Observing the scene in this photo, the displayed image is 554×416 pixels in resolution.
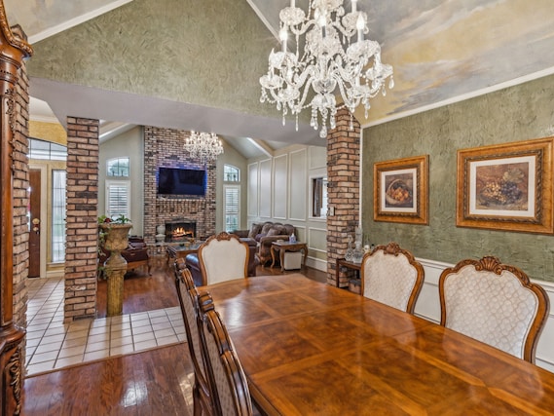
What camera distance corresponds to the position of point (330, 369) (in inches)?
43.0

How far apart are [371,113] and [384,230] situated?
1438 millimetres

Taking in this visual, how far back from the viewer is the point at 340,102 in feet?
12.4

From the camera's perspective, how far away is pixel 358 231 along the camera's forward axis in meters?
3.67

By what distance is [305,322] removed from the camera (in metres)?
1.54

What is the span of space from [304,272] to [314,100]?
4.44m

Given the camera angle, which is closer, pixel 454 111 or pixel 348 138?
pixel 454 111

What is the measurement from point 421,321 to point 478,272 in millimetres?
458

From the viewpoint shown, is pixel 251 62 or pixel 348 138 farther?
pixel 348 138

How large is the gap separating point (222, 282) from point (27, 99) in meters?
2.17

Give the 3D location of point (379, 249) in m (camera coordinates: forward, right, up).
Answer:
(2.24, 0.78, -0.32)

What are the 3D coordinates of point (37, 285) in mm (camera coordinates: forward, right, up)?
(4739, -3857, -1252)

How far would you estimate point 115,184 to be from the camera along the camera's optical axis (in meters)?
7.82

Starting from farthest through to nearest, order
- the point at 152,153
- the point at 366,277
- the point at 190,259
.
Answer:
the point at 152,153 > the point at 190,259 > the point at 366,277

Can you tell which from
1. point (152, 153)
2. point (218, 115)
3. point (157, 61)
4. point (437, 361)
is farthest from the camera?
point (152, 153)

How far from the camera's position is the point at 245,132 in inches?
163

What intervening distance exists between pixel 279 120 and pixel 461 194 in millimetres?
2110

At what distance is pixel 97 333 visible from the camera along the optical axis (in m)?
3.02

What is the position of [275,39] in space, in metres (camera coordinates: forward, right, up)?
(3.34, -0.02, 1.91)

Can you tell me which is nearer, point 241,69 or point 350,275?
point 241,69

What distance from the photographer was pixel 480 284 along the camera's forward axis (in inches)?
64.7

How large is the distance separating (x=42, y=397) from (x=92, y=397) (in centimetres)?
33

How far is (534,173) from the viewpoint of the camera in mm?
2261
